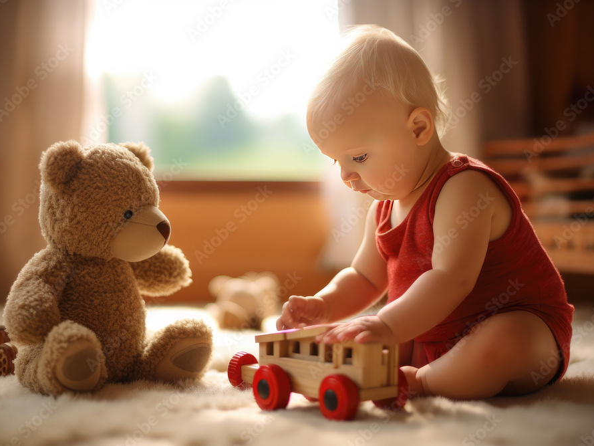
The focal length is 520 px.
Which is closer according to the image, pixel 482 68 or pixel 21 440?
pixel 21 440

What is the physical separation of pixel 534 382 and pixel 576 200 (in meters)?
1.29

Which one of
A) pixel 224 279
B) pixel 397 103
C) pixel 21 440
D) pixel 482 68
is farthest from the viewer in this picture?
pixel 482 68

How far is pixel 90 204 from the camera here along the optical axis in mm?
751

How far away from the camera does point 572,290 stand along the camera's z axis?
2148 mm

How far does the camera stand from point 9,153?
5.99ft

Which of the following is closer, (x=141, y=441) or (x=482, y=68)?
(x=141, y=441)

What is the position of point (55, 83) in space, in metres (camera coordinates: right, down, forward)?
(-0.87, -0.50, 1.85)

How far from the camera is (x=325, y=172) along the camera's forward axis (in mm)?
2057

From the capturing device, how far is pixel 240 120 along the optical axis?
2296 mm

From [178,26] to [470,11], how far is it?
47.8 inches

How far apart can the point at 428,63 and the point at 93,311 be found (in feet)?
5.70

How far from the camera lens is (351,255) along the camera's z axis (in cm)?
198

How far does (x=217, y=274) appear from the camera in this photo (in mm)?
2106

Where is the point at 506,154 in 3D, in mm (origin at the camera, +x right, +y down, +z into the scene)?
(857, -281, 2119)

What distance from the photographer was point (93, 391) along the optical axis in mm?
698

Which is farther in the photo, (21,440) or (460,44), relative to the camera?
(460,44)

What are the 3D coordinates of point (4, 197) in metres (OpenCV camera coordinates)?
(-1.04, -0.09, 1.84)

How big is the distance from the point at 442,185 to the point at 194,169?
1641mm

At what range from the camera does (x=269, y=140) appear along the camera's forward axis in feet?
7.57

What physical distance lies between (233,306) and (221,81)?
1.17m

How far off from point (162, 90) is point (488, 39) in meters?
1.39

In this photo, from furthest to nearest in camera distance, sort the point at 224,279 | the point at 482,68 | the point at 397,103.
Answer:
the point at 482,68 > the point at 224,279 > the point at 397,103
